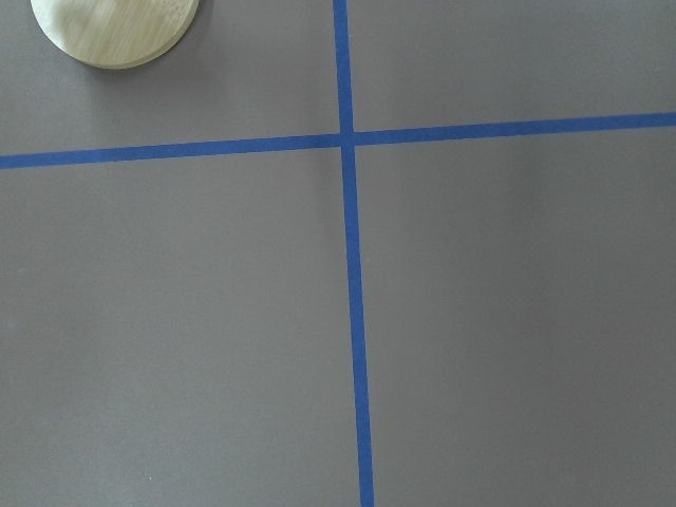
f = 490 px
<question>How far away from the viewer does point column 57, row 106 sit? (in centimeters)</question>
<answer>Point column 57, row 106 sits 37.1cm from the camera.</answer>
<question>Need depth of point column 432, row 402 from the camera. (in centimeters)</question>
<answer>The distance between the lens and point column 432, row 402 is 35.9cm.</answer>
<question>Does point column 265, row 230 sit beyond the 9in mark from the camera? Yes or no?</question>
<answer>Yes</answer>
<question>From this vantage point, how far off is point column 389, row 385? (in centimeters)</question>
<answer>The camera sees point column 389, row 385 at a depth of 36.0cm.</answer>
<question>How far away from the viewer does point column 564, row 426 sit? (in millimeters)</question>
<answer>Along the camera's viewing axis, point column 564, row 426 is 354mm out.</answer>
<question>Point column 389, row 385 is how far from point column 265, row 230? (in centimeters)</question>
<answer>Point column 265, row 230 and point column 389, row 385 are 14.5cm apart.</answer>
